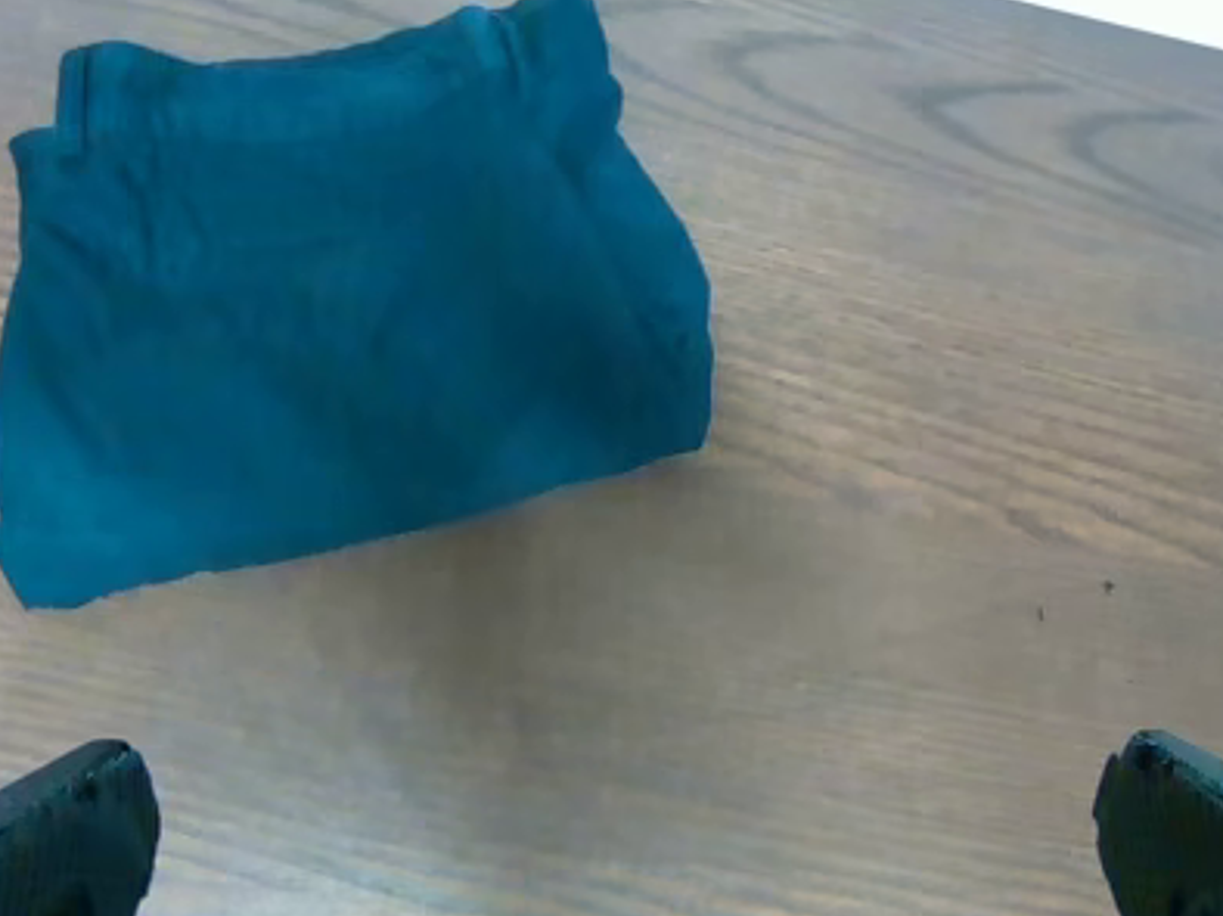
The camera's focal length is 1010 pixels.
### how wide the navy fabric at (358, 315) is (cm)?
I'd say 26.2 cm.

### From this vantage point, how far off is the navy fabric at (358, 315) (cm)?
It's about 40.4 cm away.

